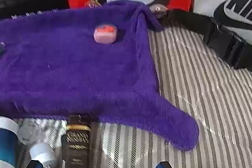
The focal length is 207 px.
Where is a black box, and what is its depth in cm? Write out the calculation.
Location: (77, 158)
Opposite edges: (65, 154), (89, 154)
Span in pixels = 89 − 65 = 24 px
Real span ≈ 2.1 cm
Depth = focal length × real span / span in pixels = 207 × 2.1 / 24 = 18.1 cm
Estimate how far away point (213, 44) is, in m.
0.27
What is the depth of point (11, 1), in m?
0.36
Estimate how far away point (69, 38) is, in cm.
32.1
